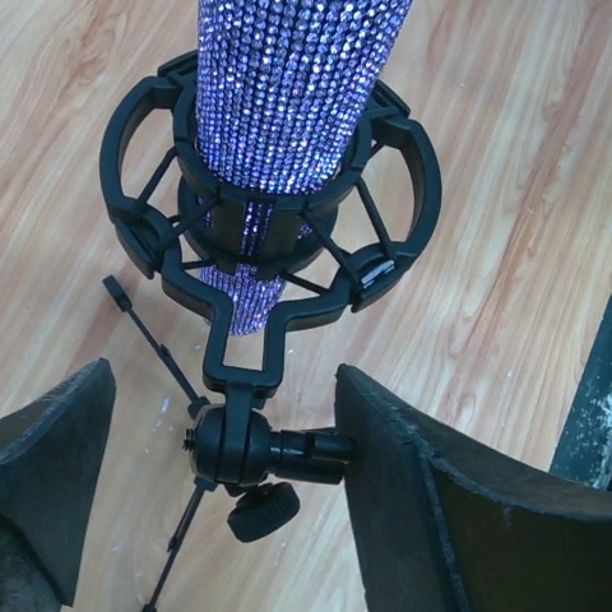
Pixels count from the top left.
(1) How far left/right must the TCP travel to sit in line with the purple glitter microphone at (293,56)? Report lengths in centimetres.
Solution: right: 1.4
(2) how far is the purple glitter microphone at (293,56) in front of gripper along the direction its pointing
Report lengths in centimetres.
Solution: 2.4
